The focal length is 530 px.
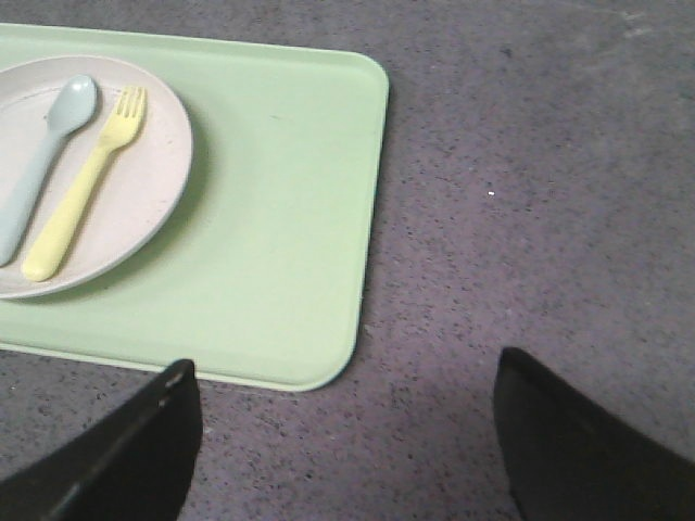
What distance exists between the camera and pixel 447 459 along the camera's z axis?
29.1 centimetres

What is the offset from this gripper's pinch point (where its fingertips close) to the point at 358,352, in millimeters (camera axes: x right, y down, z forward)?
(6, 30, 203)

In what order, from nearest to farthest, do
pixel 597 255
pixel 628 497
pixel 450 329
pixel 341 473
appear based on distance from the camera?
1. pixel 628 497
2. pixel 341 473
3. pixel 450 329
4. pixel 597 255

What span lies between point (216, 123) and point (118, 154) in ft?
0.240

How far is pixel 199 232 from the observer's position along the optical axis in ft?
1.177

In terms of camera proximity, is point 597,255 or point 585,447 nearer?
point 585,447

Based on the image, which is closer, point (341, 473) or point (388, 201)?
point (341, 473)

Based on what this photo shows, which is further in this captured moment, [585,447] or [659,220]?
[659,220]

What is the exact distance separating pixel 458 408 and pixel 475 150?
0.187 m

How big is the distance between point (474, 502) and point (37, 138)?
0.377 m

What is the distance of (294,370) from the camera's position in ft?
1.023

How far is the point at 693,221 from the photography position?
0.359 metres

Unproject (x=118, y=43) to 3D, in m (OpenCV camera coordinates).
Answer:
(-0.185, -0.168, 0.443)

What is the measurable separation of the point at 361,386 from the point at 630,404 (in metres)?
0.151

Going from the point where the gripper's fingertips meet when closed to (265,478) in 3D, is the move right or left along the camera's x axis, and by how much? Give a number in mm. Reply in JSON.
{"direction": "left", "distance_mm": 45}

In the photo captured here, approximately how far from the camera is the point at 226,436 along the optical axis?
0.298 m

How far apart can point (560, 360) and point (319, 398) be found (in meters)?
0.143

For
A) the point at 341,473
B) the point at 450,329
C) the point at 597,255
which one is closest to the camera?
the point at 341,473

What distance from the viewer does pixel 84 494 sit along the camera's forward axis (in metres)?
0.067

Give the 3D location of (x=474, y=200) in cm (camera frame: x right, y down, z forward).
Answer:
(9.0, -3.3, 37.1)

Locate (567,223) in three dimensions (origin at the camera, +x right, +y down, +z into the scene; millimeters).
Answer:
(150, -17, 360)

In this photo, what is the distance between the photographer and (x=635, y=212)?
0.364 m

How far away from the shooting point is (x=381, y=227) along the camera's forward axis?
1.185 feet

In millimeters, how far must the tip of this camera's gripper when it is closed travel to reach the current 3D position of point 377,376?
201

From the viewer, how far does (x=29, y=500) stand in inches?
2.58

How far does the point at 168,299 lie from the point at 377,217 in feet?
0.477

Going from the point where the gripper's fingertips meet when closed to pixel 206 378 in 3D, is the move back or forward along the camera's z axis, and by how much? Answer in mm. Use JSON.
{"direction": "forward", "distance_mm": 181}
